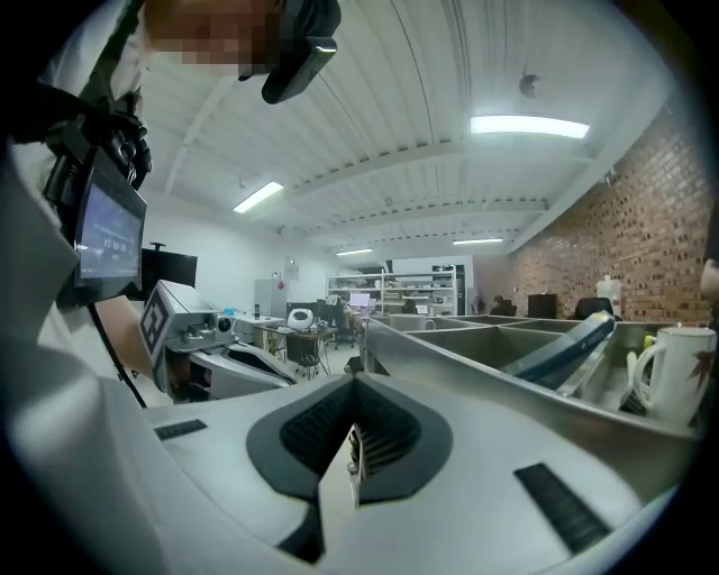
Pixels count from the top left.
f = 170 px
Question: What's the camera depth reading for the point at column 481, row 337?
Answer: 25 centimetres

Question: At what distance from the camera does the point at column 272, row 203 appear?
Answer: 244 centimetres

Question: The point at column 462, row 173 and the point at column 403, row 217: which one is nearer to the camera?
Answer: The point at column 462, row 173

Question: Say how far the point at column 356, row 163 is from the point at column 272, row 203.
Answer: 155 centimetres

